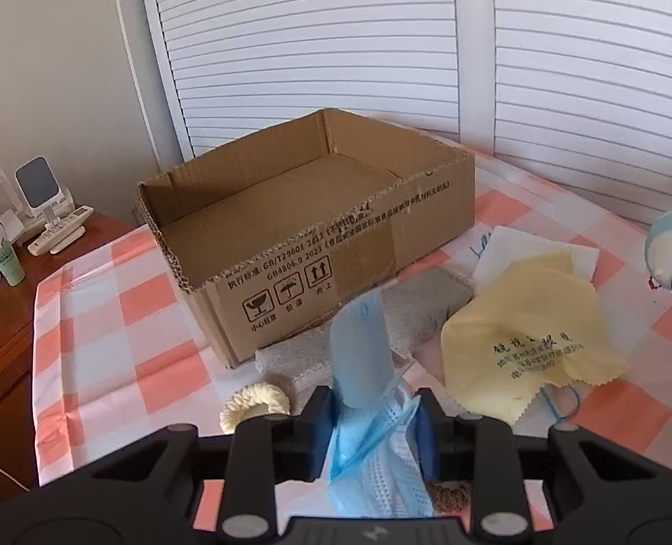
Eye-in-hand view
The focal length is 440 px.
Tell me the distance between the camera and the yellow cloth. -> Roughly 25.0 centimetres
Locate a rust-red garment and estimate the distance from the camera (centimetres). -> I can't answer that: there isn't a rust-red garment in the photo.
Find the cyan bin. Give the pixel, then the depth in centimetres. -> I don't see a cyan bin.
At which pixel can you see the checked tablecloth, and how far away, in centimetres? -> [103, 363], 33.0 centimetres
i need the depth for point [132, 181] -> Roughly 100.2 centimetres
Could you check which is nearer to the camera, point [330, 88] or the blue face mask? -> The blue face mask
